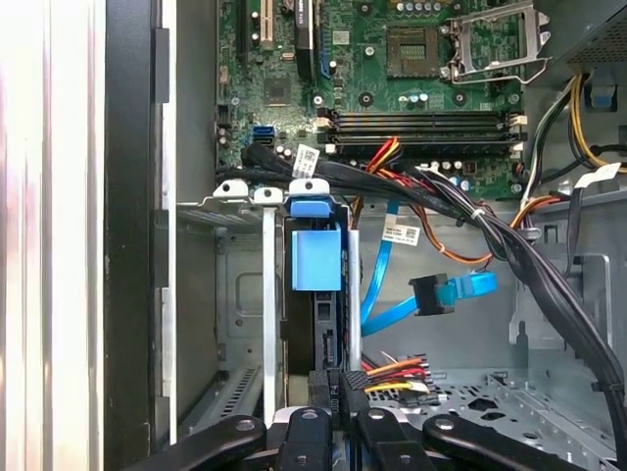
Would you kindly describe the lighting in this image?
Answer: The lighting is bright overall, with a washed-out strip along the left edge.
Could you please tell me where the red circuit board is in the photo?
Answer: The circuit board is green, at the top.
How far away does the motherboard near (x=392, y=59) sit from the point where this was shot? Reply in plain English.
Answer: Relative to the camera, the motherboard near (x=392, y=59) sits at a depth of 0.313 m.
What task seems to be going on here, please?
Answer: A robot gripper seems to be working on parts inside an open computer case.
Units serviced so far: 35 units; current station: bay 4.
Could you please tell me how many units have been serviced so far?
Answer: So far, 35 units have been serviced.
